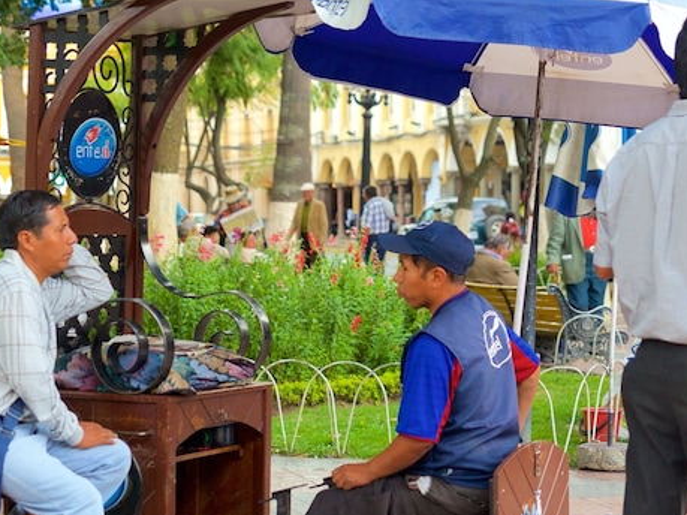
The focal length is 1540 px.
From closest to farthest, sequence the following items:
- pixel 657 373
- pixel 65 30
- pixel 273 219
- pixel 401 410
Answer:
pixel 657 373, pixel 401 410, pixel 65 30, pixel 273 219

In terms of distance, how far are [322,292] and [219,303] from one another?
4.23 ft

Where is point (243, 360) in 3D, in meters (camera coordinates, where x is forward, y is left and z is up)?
(6.05, 0.39, -0.40)

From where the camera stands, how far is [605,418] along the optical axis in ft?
32.5

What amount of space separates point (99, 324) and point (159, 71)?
1.10m

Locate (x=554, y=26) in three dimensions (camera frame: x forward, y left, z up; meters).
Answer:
(5.58, -0.76, 0.84)

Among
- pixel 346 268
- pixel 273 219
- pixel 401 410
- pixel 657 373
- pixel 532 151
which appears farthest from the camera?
pixel 273 219

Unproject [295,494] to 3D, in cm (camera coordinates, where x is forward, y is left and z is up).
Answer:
(853, 26, -131)

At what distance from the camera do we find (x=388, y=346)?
42.5 feet

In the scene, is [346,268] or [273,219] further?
[273,219]

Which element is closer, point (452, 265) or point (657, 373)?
point (657, 373)

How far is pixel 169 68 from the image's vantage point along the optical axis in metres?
6.59

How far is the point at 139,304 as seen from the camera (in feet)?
19.5

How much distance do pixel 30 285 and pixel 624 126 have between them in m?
4.02

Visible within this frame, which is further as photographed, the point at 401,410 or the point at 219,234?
the point at 219,234

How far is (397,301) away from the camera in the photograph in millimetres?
13059

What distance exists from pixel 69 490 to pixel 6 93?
835 inches

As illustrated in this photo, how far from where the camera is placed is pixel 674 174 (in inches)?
160

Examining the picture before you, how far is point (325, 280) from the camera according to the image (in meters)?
13.0

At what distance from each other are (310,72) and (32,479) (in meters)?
3.13

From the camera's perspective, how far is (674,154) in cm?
407

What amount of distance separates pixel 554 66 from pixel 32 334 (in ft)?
12.0

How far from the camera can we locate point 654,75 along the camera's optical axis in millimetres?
7951
